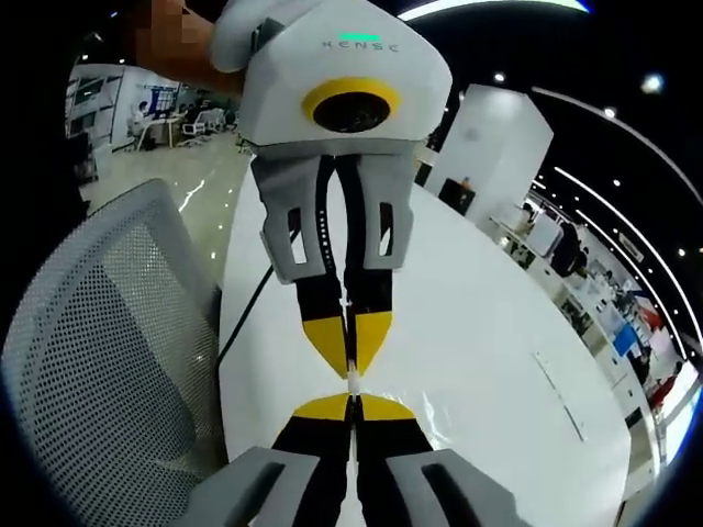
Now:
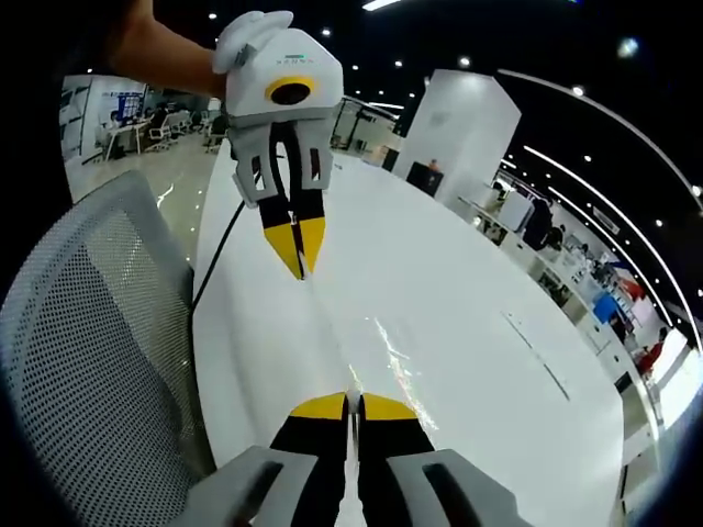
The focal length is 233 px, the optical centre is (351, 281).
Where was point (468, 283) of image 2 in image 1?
[499, 317]
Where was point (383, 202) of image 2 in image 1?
[418, 222]
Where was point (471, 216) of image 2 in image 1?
[499, 236]
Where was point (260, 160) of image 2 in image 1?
moved
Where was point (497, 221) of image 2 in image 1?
[525, 243]
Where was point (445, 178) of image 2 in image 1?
[477, 197]
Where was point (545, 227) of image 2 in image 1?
[572, 254]
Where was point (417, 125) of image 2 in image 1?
[451, 140]
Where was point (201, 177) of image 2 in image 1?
[233, 176]
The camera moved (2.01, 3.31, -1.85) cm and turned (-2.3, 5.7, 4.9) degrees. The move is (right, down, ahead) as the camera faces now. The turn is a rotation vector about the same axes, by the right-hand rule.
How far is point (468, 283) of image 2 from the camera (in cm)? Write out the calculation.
In image 1: (499, 317)
Lens distortion: too large to triangulate
Estimated depth ≈ 51.9 cm
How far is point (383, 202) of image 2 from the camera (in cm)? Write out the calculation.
In image 1: (418, 222)
Lens distortion: small
Without the rotation = (418, 222) rotated by (2.3, -5.7, -4.9) degrees = (389, 209)
Shift in y = 209 − 202 = 7 px, too small to triangulate
Estimated depth ≈ 80.9 cm
